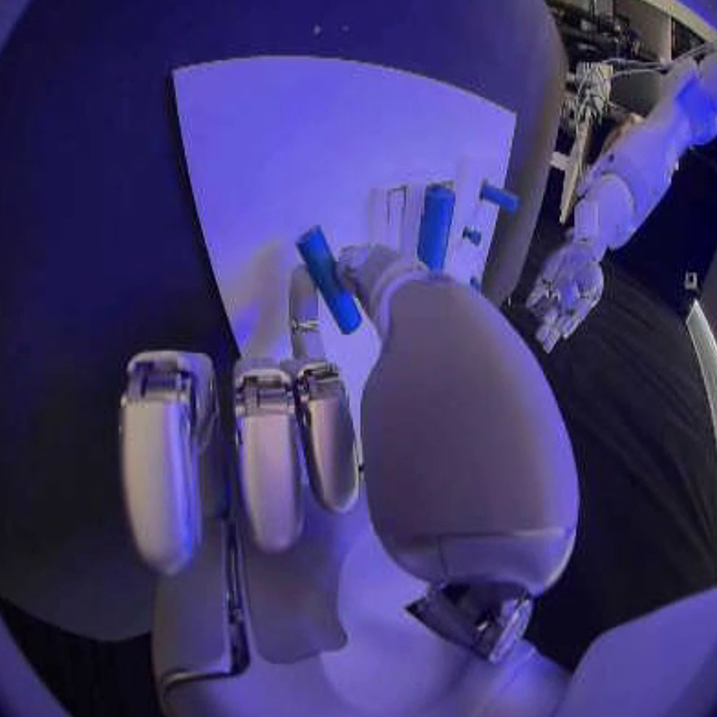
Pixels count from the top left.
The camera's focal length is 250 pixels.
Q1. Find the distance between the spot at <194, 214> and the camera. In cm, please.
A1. roughly 9.0cm

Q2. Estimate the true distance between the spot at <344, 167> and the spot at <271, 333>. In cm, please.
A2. roughly 9.5cm

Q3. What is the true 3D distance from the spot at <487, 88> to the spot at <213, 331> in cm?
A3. roughly 31.5cm

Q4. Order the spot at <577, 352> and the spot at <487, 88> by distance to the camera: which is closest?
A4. the spot at <487, 88>

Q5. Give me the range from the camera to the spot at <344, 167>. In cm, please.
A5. roughly 13.1cm

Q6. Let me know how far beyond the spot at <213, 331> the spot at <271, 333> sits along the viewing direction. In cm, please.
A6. roughly 2.8cm

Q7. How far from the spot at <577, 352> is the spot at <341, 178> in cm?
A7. roughly 137.6cm

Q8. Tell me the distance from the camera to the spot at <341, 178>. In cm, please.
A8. roughly 13.3cm

